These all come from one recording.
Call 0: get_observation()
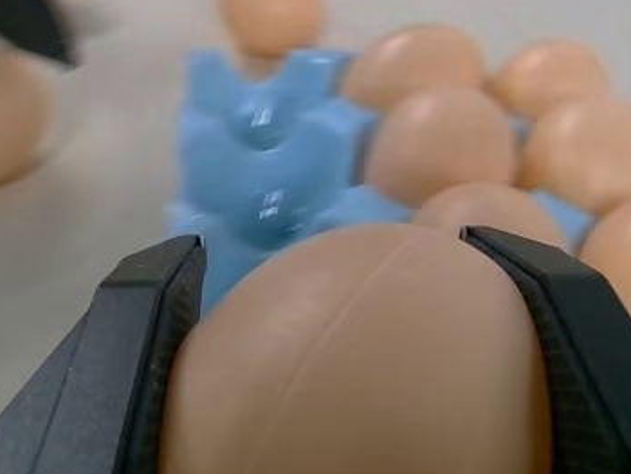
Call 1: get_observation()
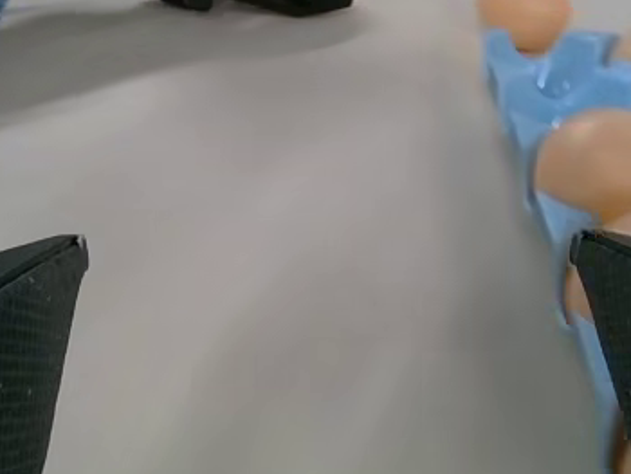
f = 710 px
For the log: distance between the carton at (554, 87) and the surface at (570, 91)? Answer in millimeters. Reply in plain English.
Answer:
The estimated distance from the surface at (570, 91) to the carton at (554, 87) is 15mm.
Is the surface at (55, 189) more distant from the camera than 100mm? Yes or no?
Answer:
Yes.
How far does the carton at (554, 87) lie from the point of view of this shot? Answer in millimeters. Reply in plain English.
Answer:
The camera's distance to the carton at (554, 87) comes out to 290mm.
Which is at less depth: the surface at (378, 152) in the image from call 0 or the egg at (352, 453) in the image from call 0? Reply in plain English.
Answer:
From the camera's viewpoint, the closer of the surface at (378, 152) in the image from call 0 and the egg at (352, 453) in the image from call 0 is the egg at (352, 453) in the image from call 0.
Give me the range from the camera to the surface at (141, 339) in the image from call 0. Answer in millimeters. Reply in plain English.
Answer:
The camera's distance to the surface at (141, 339) in the image from call 0 comes out to 71mm.
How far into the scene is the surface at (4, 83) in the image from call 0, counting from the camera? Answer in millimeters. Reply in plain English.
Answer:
Seen from the camera, the surface at (4, 83) in the image from call 0 lies at a depth of 212mm.
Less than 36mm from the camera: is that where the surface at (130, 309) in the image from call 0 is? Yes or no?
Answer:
No.
